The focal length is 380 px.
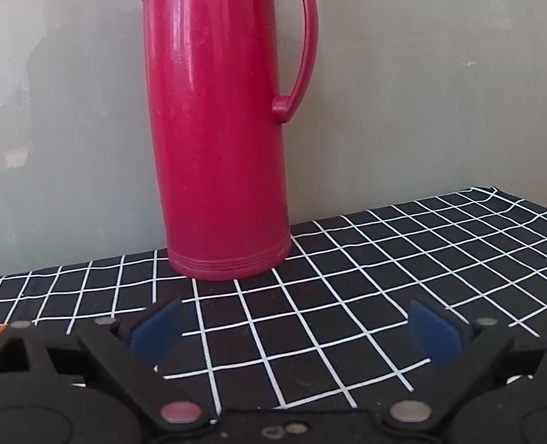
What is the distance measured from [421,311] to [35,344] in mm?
108

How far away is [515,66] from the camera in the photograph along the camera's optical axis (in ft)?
1.73

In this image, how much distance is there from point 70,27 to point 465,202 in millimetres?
559

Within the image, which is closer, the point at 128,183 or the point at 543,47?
the point at 128,183

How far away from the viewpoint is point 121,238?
44.9cm

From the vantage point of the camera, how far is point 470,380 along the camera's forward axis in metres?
0.06

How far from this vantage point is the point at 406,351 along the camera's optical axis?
0.25 metres

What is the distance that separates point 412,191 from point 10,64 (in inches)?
22.08

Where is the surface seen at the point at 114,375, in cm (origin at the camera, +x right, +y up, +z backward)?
(-3.1, -3.0, -6.7)

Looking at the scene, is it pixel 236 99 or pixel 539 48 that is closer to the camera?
pixel 236 99

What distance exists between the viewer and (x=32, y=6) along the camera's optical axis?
0.33 meters

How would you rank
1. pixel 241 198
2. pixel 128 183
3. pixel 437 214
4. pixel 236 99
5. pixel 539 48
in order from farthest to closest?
pixel 539 48 → pixel 437 214 → pixel 128 183 → pixel 241 198 → pixel 236 99

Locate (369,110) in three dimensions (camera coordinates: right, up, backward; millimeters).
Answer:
(125, 146, -484)

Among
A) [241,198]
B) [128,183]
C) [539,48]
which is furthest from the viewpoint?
[539,48]

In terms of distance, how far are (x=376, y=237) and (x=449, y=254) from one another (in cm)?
8.6

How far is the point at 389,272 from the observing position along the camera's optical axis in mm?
355

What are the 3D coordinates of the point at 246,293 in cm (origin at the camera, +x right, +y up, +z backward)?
(-2.4, -6.4, -34.3)

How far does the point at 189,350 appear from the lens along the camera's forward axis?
0.27 meters

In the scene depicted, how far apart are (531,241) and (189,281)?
376mm

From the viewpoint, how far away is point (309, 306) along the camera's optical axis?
1.042ft

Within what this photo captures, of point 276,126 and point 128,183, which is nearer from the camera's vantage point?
point 276,126

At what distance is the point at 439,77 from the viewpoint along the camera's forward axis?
19.54 inches

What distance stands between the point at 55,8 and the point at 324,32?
0.33 meters
